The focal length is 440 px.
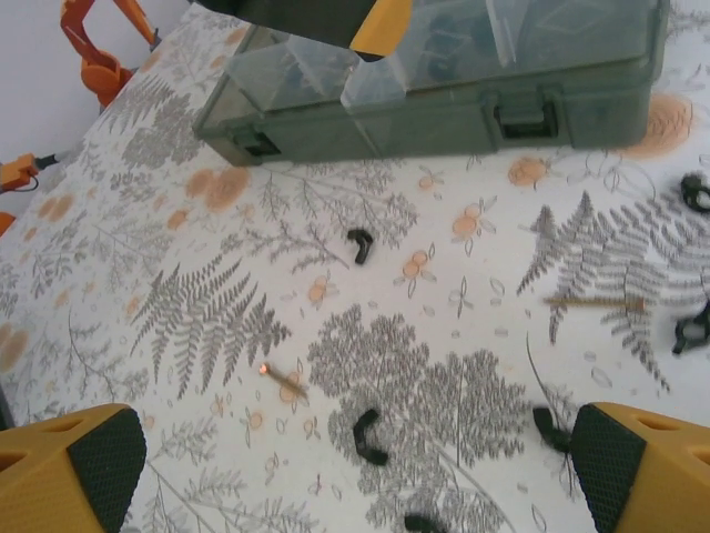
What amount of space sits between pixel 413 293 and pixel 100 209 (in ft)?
1.272

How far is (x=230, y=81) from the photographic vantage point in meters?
0.354

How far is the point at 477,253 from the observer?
0.226 metres

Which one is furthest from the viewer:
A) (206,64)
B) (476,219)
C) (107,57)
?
(107,57)

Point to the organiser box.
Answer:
[445, 107]

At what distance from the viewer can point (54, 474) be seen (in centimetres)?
6.8

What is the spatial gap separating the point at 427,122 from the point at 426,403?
0.479ft

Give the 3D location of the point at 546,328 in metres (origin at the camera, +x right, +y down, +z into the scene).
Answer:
(0.084, 0.028, 0.193)

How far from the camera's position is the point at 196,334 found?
0.982ft

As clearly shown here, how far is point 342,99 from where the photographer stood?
247 mm

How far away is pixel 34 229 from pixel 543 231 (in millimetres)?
572

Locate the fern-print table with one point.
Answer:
[165,278]

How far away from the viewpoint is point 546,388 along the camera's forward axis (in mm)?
182

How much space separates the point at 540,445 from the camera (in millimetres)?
173

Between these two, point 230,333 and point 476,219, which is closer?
point 476,219

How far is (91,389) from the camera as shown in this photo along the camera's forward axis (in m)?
0.328

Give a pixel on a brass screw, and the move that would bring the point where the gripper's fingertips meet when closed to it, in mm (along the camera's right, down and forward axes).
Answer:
(283,381), offset (-41, 30, 150)

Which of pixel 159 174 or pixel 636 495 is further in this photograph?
pixel 159 174

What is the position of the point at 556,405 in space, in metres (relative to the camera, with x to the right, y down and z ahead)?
(0.082, 0.057, 0.177)

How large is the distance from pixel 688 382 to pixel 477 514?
3.70 inches
